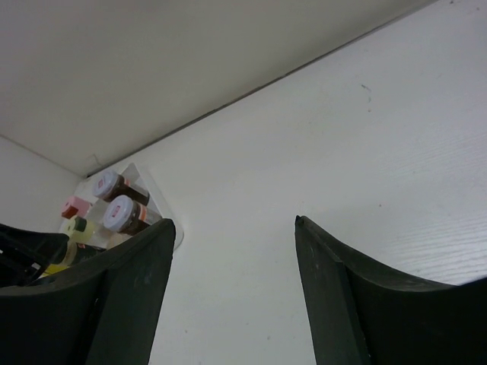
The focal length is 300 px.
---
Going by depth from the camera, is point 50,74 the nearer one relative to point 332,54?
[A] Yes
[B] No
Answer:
B
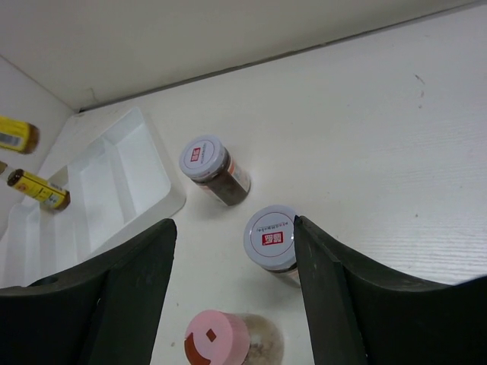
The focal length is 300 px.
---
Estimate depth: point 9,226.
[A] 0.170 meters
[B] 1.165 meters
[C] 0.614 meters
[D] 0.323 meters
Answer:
C
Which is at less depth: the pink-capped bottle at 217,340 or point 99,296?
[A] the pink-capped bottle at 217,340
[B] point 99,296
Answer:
B
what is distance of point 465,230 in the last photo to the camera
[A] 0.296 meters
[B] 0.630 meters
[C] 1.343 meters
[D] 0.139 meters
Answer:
A
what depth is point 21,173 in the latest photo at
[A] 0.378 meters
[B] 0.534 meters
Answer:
B
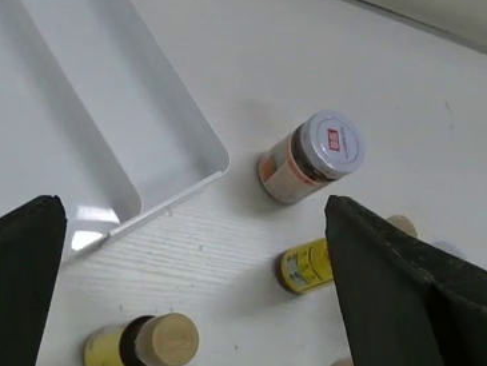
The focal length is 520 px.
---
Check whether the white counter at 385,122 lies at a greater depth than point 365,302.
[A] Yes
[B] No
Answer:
A
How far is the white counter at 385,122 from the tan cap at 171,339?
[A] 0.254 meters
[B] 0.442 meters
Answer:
B
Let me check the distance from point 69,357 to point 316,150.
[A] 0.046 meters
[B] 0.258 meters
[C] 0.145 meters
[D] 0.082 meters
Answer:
B
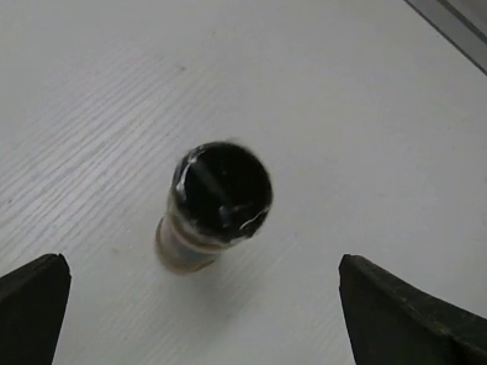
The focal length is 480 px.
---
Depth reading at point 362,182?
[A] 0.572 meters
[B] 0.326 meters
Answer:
B
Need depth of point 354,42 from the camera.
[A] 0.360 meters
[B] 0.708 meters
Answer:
A
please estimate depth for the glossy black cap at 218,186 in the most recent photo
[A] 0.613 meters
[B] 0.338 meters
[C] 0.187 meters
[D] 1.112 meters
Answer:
C
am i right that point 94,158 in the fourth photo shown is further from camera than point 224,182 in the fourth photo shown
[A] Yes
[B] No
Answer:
A
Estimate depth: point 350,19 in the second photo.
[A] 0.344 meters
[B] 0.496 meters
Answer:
B
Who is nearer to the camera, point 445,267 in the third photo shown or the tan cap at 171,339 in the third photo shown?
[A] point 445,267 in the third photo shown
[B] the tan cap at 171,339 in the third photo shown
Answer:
A
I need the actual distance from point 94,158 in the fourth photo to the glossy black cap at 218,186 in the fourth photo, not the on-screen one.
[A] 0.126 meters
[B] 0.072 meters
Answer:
A
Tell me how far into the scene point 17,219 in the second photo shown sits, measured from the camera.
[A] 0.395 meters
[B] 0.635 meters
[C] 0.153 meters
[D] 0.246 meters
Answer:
B
